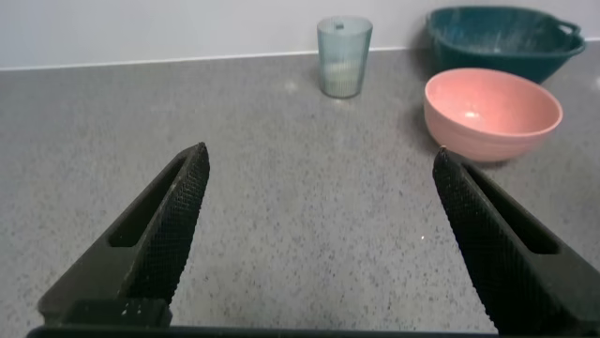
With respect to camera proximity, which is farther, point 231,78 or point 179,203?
point 231,78

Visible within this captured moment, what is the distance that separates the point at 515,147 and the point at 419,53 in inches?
14.33

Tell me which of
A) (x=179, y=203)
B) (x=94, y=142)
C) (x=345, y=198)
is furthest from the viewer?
(x=94, y=142)

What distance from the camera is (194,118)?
0.491 meters

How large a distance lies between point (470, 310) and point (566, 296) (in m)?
0.235

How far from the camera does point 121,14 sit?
0.602m

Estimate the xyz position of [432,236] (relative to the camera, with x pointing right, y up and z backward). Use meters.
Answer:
(0.143, -0.070, -0.311)

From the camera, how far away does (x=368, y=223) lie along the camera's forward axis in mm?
327

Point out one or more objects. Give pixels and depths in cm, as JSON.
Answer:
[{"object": "cup", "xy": [343, 56], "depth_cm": 45.3}, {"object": "teal dish", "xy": [502, 39], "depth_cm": 56.6}]

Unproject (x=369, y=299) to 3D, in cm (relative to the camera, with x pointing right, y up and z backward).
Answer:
(6.7, -11.7, -26.8)

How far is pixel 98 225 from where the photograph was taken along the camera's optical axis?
343 mm

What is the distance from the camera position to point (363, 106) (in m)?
0.489

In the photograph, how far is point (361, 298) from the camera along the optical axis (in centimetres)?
27.0

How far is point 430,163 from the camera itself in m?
0.387

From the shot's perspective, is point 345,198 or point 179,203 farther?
point 345,198

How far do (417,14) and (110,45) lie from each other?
64.2cm

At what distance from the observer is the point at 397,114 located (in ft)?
1.537

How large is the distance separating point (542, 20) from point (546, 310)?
650mm
